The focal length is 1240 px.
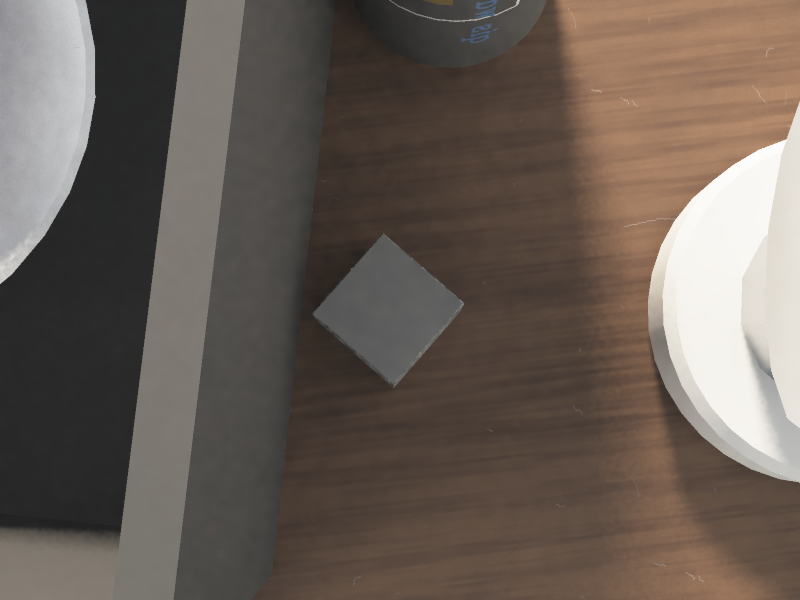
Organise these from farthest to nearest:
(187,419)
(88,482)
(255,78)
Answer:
(88,482) > (255,78) > (187,419)

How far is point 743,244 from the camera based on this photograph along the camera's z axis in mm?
448

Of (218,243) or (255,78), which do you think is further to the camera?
(255,78)

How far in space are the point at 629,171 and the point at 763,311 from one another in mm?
93

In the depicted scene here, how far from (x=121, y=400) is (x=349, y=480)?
92 millimetres

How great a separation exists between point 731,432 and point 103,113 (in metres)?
0.27

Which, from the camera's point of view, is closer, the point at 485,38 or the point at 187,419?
the point at 187,419

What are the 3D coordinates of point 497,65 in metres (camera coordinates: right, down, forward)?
(0.038, -0.092, 0.490)

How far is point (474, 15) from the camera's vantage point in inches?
16.65

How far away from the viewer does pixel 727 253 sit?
1.468ft

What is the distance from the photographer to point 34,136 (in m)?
0.42

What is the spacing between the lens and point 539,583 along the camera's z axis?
1.544 feet

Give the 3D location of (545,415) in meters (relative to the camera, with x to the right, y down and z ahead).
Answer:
(0.056, 0.044, 0.477)

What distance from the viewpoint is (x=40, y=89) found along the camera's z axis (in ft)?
1.38

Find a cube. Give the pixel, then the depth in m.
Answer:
(388, 310), 0.442 m

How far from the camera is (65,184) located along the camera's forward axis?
1.290 feet

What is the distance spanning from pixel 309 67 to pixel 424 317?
9.6 centimetres

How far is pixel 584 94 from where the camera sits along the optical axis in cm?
48.9
